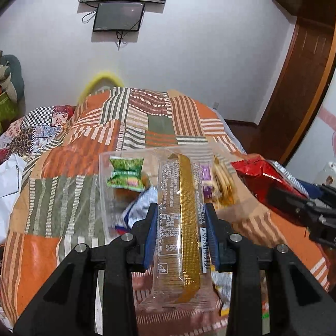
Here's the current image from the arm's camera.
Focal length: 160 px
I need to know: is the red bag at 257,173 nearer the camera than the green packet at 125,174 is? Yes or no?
yes
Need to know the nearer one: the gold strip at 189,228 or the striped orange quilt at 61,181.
the gold strip
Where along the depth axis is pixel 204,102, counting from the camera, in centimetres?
~174.2 centimetres
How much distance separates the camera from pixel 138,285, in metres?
~0.176 metres
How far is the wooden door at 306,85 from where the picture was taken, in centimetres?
~114.9 centimetres
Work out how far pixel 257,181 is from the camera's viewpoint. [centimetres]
~14.5 centimetres
